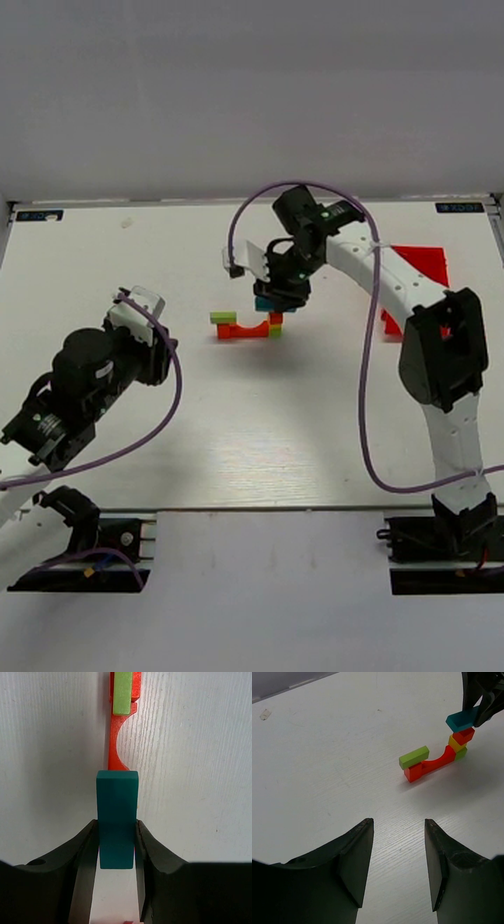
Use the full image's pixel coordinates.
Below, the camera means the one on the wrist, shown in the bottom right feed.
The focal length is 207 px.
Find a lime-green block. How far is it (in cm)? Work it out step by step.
Position in the image: (414, 756)
Edges: (399, 764), (429, 751)
Apparent span = √((429 − 399)² + (764 − 751)²) = 33 px
Physical span ≈ 5.3 cm
Depth = focal length × physical span ÷ apparent span = 207 × 5.3 ÷ 33 = 33.2 cm
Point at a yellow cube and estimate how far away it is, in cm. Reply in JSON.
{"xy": [454, 741], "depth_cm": 37.5}
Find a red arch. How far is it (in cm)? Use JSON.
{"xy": [433, 766], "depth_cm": 38.8}
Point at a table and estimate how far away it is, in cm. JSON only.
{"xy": [320, 777], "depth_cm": 40.4}
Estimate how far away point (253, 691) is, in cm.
51.1
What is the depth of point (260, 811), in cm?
38.1
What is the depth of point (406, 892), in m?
0.322
